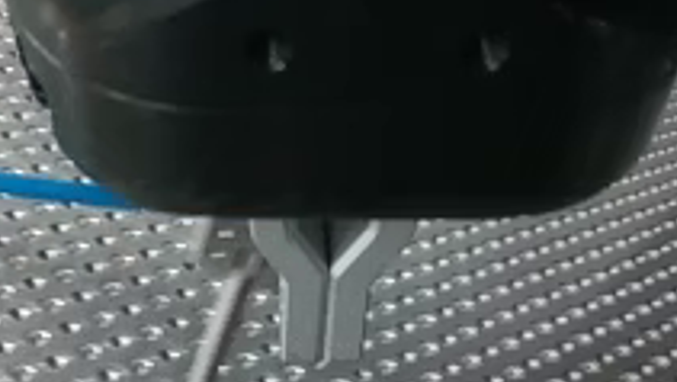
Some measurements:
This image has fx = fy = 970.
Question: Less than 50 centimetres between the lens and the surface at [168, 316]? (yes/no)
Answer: yes

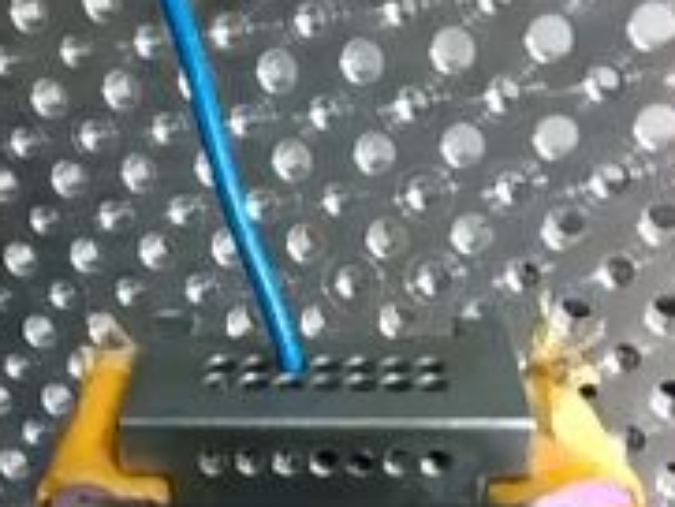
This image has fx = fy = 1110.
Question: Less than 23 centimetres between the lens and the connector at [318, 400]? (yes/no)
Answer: yes

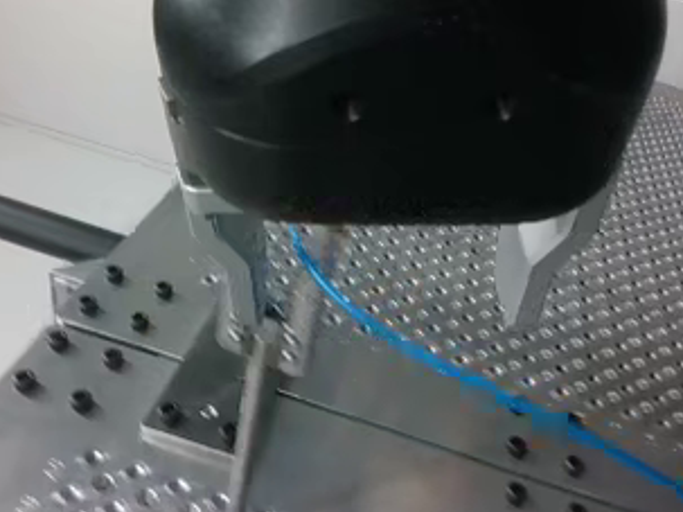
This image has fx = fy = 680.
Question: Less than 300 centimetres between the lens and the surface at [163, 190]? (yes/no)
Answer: yes

